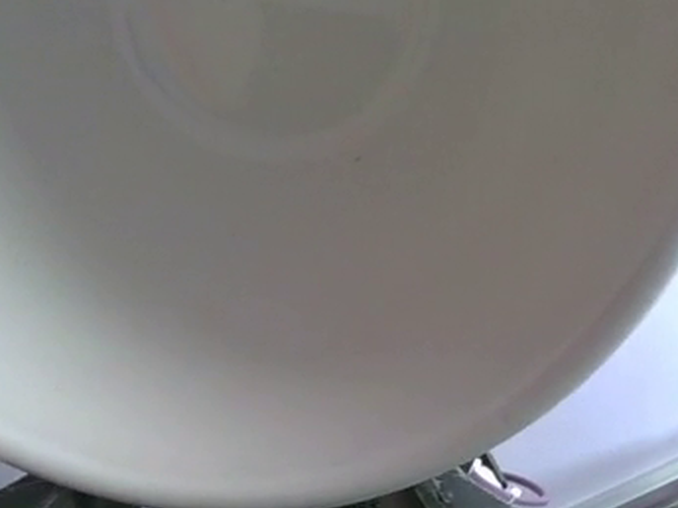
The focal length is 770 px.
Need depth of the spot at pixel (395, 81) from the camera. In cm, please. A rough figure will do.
It's about 14 centimetres away.
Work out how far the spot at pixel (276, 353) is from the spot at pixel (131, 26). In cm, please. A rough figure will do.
I'd say 7 centimetres.
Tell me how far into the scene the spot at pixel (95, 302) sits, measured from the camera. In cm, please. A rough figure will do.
Approximately 11 centimetres.
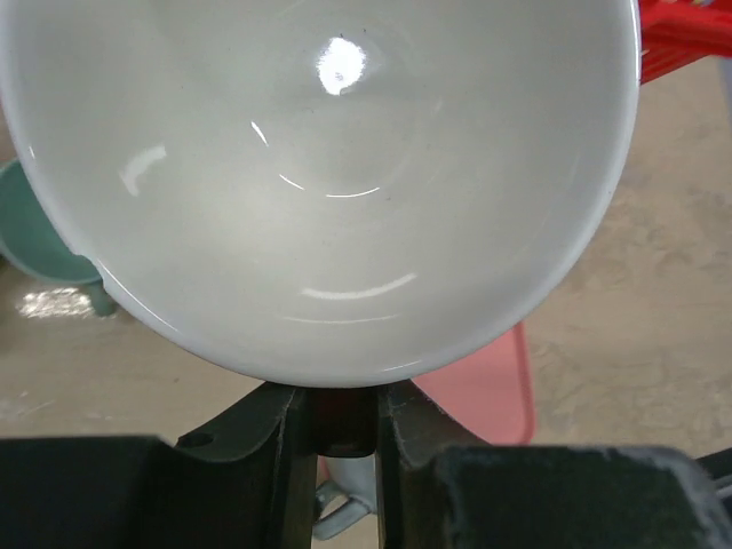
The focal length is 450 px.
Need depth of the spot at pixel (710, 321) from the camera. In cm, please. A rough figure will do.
It's about 56 centimetres away.
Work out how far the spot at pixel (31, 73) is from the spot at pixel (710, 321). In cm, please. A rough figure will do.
I'd say 70 centimetres.
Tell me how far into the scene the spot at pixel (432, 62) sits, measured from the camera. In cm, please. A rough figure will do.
Approximately 13 centimetres.
